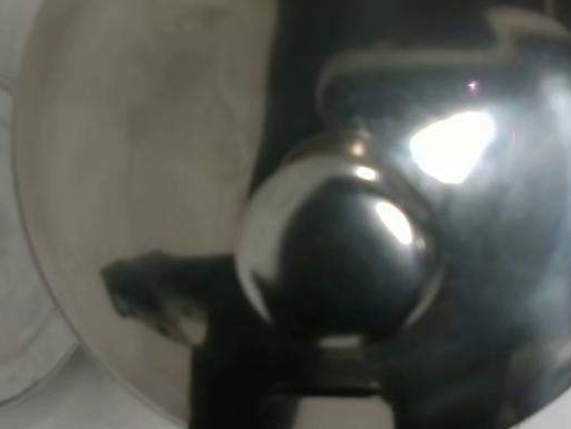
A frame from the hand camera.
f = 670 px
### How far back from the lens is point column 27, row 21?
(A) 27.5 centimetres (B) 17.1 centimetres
B

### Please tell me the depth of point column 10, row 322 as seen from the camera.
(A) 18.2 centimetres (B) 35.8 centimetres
A

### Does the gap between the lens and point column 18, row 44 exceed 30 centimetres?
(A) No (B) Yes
A

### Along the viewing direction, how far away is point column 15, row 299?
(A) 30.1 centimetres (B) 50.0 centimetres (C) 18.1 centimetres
C

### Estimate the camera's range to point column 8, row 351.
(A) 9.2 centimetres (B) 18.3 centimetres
B

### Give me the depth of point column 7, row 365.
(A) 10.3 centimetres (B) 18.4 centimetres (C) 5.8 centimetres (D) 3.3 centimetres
B

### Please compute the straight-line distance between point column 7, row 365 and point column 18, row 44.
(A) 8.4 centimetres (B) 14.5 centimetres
A

